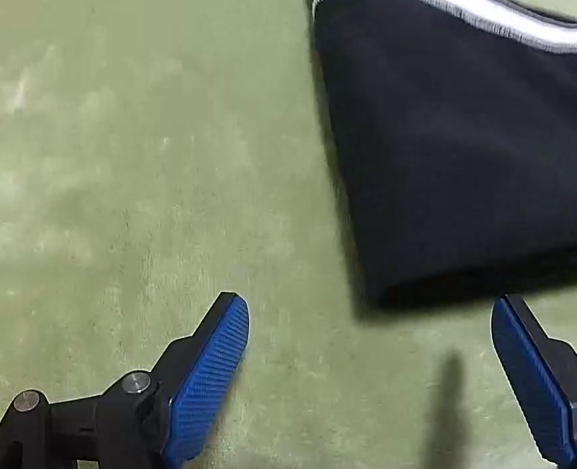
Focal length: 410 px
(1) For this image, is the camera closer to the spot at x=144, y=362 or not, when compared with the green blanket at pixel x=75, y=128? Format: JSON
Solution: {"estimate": true}
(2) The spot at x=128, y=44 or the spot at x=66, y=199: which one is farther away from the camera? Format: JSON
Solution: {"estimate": "spot at x=128, y=44"}
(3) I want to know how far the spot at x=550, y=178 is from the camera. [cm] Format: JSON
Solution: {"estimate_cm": 14.8}
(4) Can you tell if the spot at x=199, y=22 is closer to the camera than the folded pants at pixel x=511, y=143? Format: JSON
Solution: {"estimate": false}
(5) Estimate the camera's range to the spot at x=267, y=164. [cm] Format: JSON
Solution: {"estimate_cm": 18.2}
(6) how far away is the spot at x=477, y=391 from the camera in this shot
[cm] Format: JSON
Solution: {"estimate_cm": 13.6}
